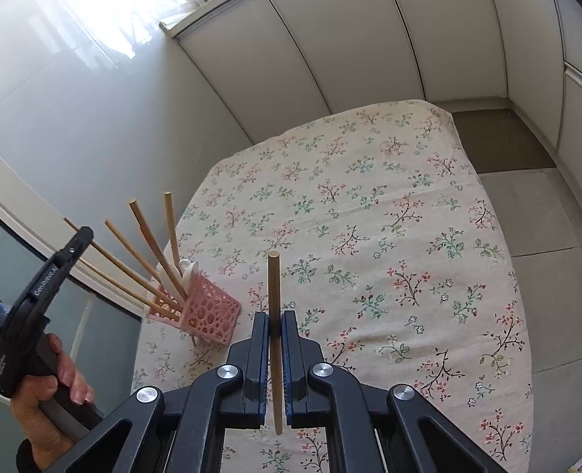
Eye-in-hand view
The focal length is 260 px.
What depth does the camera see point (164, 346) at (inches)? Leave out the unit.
15
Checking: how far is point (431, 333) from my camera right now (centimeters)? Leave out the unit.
24
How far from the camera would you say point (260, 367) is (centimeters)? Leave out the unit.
8
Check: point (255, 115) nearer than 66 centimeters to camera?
no
